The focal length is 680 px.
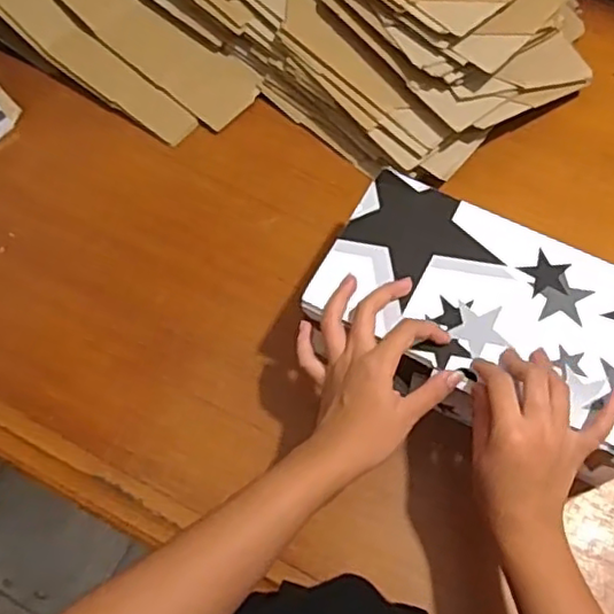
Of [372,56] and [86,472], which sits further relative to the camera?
[372,56]

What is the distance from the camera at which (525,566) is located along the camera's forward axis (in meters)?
0.429

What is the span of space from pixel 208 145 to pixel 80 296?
7.85 inches

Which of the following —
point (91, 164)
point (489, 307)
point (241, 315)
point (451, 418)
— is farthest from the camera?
point (91, 164)

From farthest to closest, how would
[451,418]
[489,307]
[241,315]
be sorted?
[241,315], [451,418], [489,307]

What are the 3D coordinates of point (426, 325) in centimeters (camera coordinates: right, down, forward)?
(8.9, 1.3, 49.8)

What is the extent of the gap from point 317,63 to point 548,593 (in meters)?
0.513

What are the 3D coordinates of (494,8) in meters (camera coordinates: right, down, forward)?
(0.183, -0.293, 0.628)

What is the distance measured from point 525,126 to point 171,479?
492mm

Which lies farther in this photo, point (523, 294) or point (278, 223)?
point (278, 223)

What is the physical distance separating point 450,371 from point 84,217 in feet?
1.317

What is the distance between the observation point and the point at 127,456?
0.603 metres

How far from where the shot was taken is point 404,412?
1.580ft

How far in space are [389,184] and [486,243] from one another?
0.321 feet

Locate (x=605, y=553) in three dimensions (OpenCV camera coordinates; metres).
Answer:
(0.239, 0.197, 0.531)

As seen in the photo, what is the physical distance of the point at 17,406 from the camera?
0.631 metres

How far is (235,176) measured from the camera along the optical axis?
0.712 metres

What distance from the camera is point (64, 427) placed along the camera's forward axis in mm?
615

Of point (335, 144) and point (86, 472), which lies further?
point (335, 144)

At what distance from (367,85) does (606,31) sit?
33.2cm

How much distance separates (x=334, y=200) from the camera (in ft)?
2.253

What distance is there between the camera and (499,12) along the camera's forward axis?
0.628 meters

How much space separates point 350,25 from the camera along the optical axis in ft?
2.185
